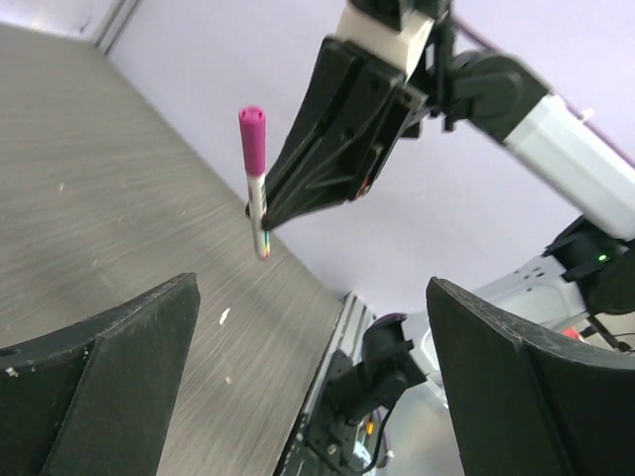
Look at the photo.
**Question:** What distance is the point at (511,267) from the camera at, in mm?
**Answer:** 742 millimeters

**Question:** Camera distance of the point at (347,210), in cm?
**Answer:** 78.3 centimeters

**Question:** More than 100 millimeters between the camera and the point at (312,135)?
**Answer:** yes

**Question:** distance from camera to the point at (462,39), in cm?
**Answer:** 64.2 centimeters

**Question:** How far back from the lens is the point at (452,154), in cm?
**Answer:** 70.5 centimeters

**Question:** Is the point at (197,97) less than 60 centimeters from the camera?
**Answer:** no

